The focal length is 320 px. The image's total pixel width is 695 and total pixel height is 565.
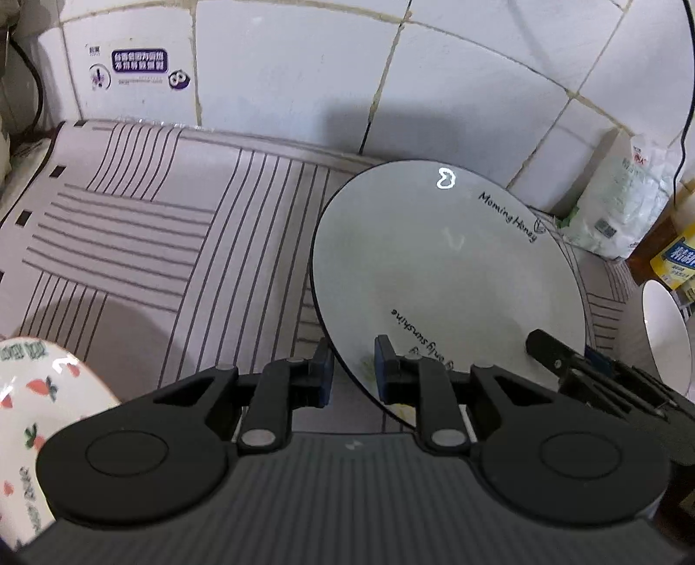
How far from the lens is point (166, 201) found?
0.678 feet

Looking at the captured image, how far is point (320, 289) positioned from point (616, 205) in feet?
0.920

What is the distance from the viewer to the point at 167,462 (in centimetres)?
4.8

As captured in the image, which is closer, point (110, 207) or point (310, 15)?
point (310, 15)

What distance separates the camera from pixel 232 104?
0.774 ft

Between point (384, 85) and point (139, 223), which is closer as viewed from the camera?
point (139, 223)

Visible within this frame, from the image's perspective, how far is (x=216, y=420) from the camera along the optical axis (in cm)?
7.2

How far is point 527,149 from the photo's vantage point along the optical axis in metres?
0.251

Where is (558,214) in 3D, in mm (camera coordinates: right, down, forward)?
(234, -68, 311)

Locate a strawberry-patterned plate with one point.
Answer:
[31, 412]

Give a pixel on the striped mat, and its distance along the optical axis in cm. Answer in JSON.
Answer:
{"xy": [173, 226], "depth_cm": 19.9}

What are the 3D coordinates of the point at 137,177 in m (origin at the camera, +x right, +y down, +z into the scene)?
(-0.170, -0.077, 0.210)

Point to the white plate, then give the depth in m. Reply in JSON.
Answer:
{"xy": [442, 270], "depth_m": 0.214}

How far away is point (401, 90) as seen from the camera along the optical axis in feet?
0.727

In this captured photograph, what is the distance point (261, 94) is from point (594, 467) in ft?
0.947

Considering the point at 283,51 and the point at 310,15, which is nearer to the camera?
the point at 310,15

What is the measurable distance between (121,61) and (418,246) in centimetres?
29.8

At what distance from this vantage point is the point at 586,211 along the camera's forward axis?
259 millimetres

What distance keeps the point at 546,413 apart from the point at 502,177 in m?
0.274

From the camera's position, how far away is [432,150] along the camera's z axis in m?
0.268
